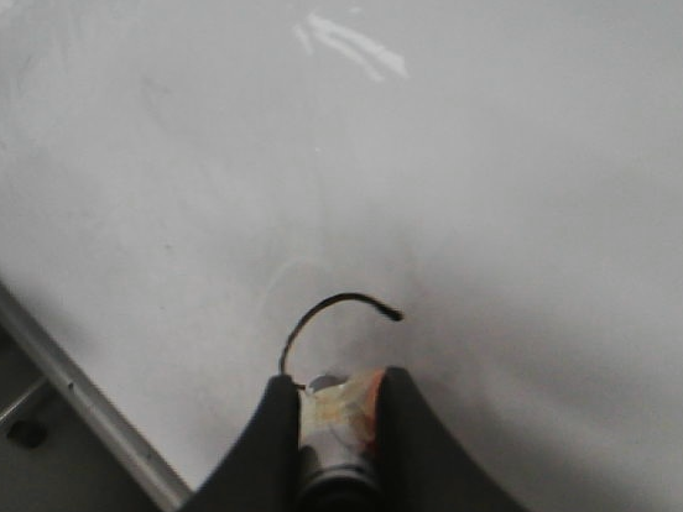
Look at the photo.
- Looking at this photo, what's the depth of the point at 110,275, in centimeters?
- About 28.1 cm from the camera.
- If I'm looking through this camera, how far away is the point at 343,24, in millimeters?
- Roughly 188 mm.
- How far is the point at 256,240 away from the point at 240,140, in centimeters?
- Straight line: 3.7 cm.
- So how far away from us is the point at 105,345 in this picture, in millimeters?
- Approximately 293 mm.
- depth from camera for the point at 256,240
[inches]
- It's 8.9 in away.
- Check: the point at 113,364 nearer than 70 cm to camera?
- yes
